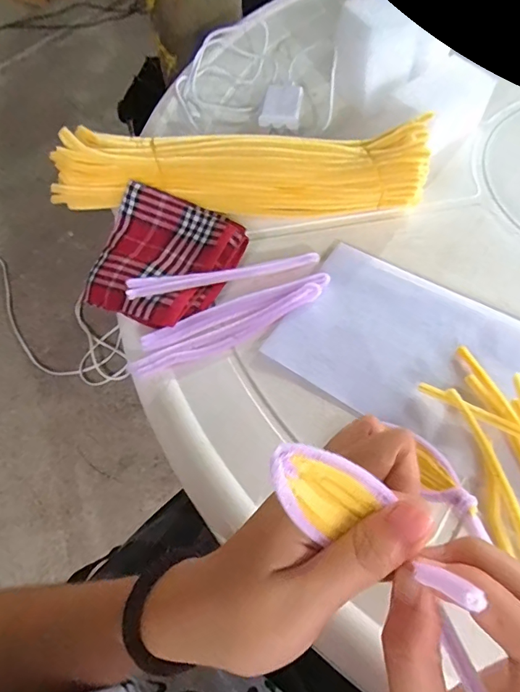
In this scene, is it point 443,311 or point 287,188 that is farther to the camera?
point 287,188

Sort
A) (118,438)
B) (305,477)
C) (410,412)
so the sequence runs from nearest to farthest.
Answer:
1. (305,477)
2. (410,412)
3. (118,438)

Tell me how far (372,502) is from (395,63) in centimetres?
39.6

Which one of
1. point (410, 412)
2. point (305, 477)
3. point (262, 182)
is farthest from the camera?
point (262, 182)

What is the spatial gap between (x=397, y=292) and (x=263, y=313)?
0.338 feet

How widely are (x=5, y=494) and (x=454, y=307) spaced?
107.2 centimetres

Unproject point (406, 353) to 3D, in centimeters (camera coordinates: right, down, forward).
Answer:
(10.3, 0.5, 32.3)

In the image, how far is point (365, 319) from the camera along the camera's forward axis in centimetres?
33.7

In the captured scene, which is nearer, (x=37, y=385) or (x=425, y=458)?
(x=425, y=458)

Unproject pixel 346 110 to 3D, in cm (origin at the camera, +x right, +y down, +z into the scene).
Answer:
(8.5, -23.4, 45.2)

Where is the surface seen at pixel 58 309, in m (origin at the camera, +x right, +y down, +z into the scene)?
(-0.541, -0.099, 1.225)

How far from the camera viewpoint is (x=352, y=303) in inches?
13.50

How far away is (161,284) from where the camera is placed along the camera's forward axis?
1.105 ft

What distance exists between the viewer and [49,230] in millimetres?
1291

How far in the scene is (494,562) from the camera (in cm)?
16.3

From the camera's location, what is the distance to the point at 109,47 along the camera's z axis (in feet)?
5.35

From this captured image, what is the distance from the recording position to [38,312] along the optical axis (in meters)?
1.25

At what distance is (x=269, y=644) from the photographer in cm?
17.4

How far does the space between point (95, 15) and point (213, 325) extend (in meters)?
1.97

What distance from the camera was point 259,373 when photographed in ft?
1.06

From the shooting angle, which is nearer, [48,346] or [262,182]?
[262,182]

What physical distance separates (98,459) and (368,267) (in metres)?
0.91

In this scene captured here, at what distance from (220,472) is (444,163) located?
333 mm
